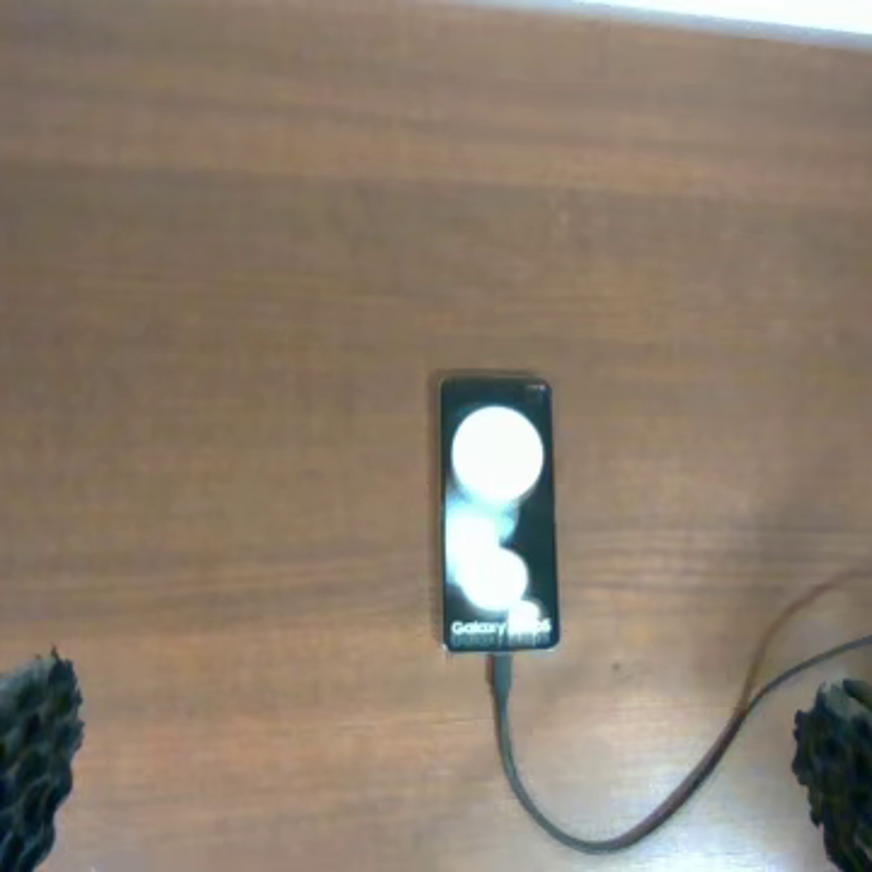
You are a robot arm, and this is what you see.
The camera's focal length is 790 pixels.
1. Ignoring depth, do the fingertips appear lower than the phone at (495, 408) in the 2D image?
yep
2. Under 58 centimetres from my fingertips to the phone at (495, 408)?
yep
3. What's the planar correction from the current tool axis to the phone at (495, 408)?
right 2.4 centimetres and down 12.5 centimetres
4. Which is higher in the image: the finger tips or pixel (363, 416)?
pixel (363, 416)
